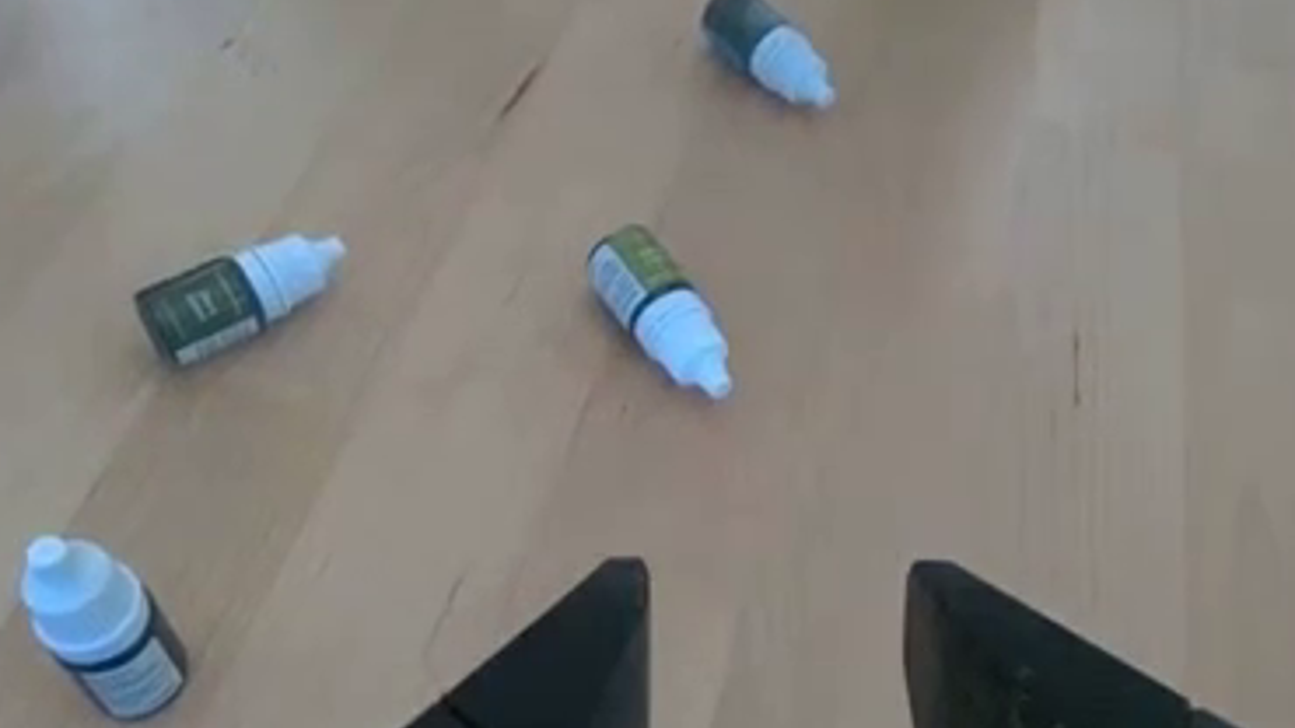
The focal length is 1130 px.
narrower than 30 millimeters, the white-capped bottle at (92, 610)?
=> yes
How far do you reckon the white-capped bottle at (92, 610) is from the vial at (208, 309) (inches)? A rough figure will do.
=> 3 inches
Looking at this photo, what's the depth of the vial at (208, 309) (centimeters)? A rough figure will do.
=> 25 centimeters
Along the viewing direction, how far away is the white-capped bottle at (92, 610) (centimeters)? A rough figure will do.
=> 19 centimeters
